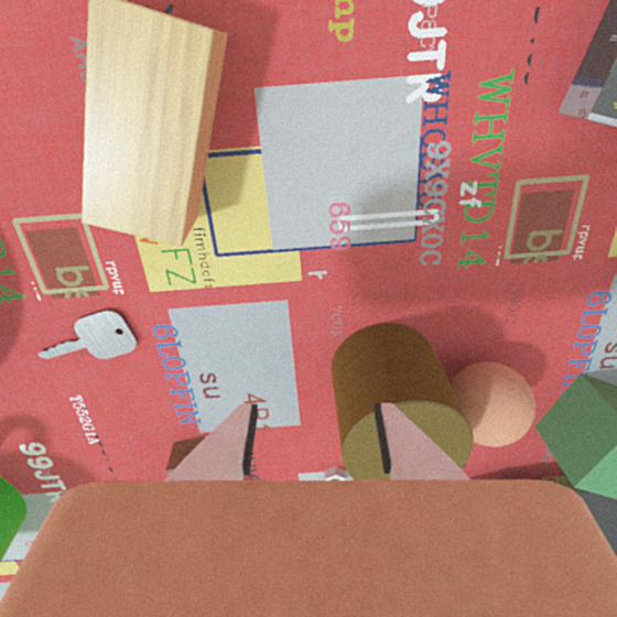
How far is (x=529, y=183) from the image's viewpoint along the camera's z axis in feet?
0.64

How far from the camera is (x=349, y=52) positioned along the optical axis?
16.8cm

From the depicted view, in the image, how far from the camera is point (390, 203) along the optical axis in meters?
0.20

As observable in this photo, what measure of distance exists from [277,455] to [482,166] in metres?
0.20

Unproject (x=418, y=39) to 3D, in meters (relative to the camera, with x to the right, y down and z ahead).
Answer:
(0.041, -0.101, 0.166)

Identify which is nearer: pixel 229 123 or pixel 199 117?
pixel 199 117

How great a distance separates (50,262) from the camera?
8.09 inches

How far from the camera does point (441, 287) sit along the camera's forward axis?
0.721 feet

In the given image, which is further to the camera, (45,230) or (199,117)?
(45,230)

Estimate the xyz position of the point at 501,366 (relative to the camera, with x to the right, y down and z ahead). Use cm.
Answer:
(9.8, 2.9, 22.5)

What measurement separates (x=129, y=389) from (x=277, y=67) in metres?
0.18

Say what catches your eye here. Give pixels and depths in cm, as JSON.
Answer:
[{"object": "cylinder", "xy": [398, 380], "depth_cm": 18.9}, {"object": "nut", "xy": [334, 474], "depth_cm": 27.7}, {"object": "key", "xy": [98, 335], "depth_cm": 22.2}, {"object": "block", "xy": [148, 119], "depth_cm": 14.5}, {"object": "ball", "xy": [495, 402], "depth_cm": 21.0}]

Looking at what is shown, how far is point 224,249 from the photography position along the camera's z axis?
20.5cm

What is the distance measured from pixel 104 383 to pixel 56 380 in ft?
0.08

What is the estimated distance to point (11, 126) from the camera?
6.93 inches

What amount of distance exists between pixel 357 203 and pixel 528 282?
96mm

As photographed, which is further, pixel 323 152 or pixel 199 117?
pixel 323 152

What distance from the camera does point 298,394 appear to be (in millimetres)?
251
